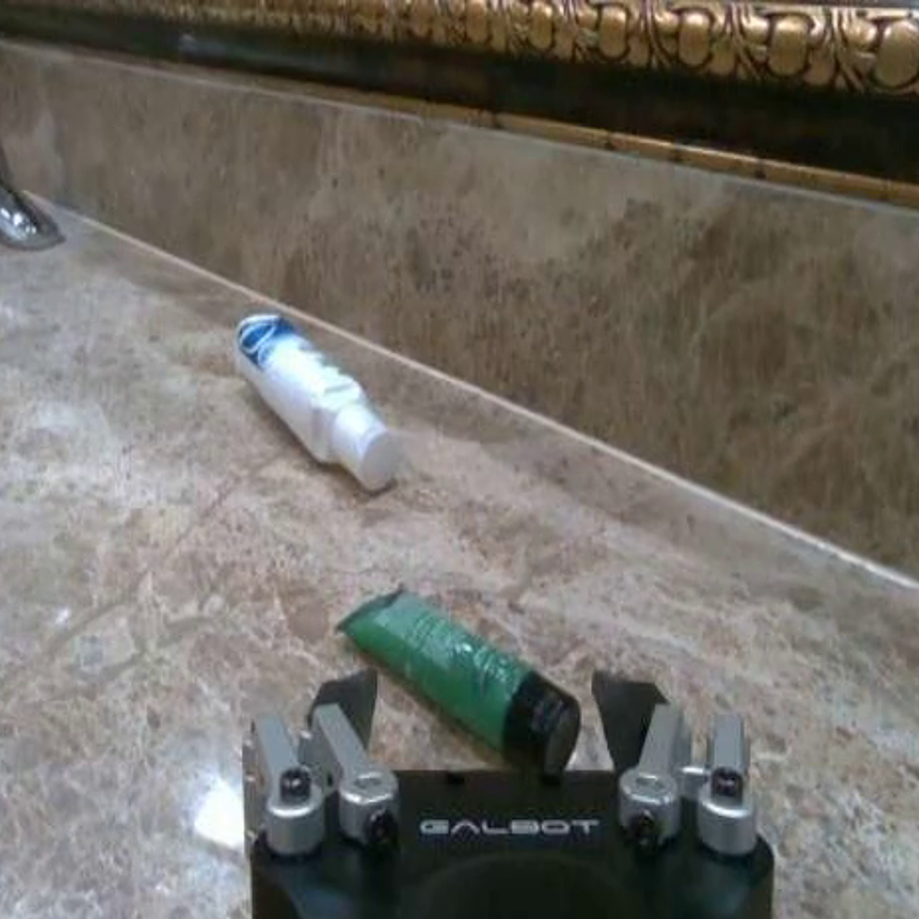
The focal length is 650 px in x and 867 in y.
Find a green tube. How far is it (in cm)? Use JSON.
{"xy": [525, 715], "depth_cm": 21.6}
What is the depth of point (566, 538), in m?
0.32
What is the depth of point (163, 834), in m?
0.21
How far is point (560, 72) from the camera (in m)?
0.33
